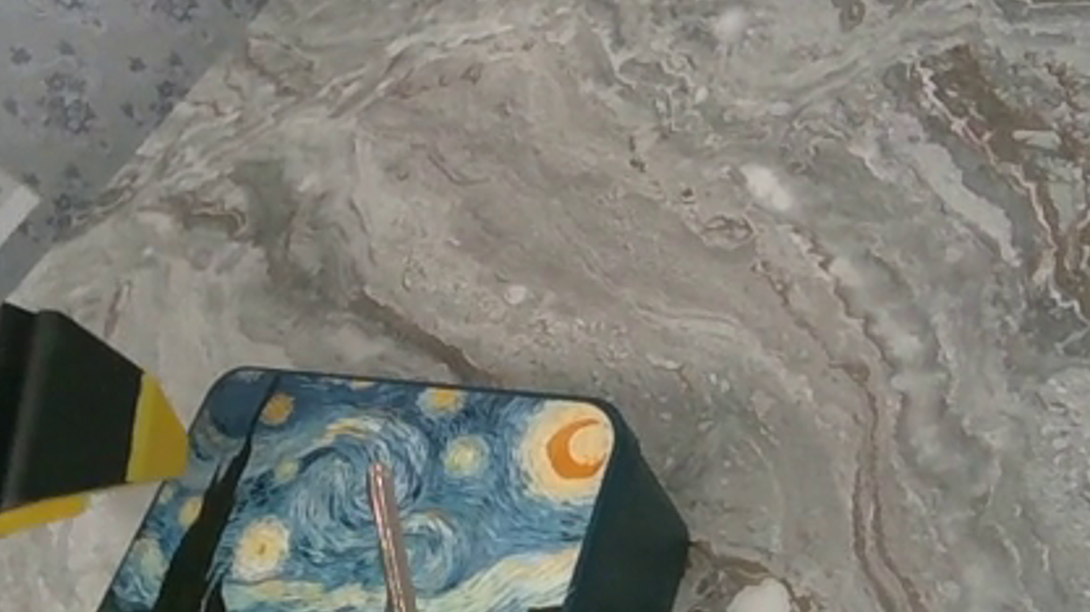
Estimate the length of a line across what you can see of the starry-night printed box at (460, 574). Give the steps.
Actual size ≈ 18.9 cm
Edges: (131, 545), (673, 593)
Size in the image = √((673 − 131)² + (593 − 545)²) = 544 px
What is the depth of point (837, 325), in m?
0.369
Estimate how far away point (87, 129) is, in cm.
74.4
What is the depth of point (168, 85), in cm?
77.6
